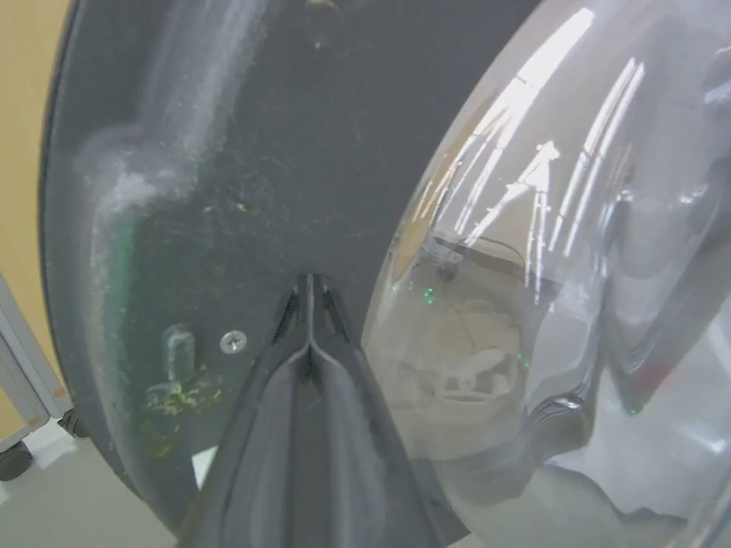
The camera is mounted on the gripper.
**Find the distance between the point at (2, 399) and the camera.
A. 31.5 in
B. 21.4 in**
B.

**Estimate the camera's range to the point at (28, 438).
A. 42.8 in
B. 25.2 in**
B.

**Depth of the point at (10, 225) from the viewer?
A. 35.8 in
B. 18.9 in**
B.

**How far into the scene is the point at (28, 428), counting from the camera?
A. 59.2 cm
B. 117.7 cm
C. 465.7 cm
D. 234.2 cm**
A.

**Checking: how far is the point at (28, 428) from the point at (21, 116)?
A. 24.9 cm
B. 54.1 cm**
B.

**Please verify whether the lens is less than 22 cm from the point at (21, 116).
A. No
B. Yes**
A.

